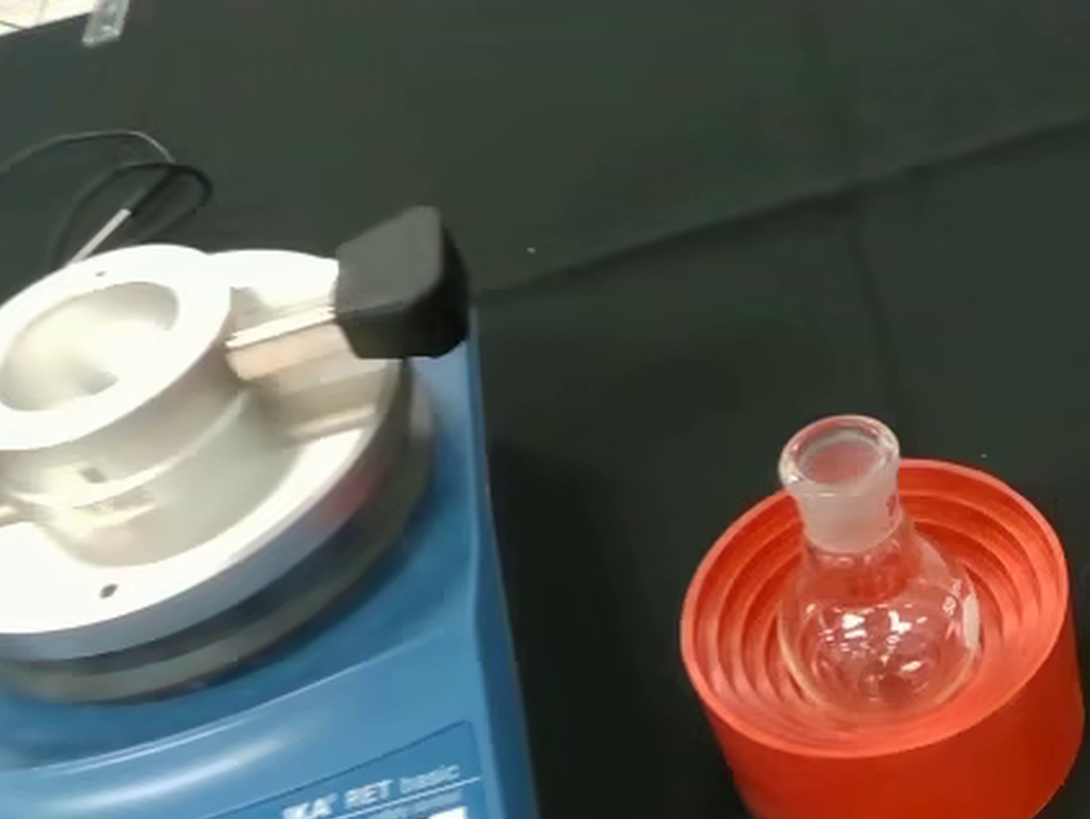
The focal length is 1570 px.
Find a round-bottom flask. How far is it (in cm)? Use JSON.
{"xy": [876, 587], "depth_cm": 36.5}
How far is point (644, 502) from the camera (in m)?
0.489
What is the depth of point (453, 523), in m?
0.418
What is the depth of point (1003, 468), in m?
0.465
